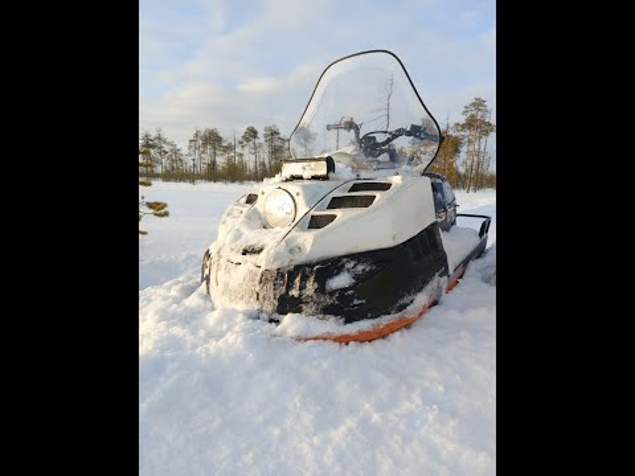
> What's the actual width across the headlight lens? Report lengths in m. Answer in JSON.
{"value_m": 0.17}
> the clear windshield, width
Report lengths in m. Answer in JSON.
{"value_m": 0.72}
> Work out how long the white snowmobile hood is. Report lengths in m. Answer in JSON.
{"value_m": 0.94}
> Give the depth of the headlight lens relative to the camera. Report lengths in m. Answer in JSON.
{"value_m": 2.05}
